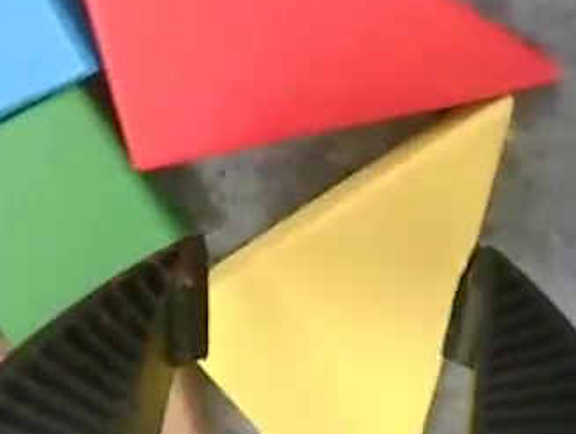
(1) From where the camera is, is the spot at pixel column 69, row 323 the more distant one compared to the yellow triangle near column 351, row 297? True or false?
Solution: False.
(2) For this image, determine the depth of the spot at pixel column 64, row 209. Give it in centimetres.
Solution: 13 cm.
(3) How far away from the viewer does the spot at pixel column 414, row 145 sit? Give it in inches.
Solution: 5 in.
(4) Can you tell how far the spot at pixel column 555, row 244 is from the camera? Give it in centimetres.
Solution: 14 cm.
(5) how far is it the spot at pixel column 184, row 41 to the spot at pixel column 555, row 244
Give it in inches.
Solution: 3 in.
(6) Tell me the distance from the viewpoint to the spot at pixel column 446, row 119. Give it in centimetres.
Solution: 13 cm.
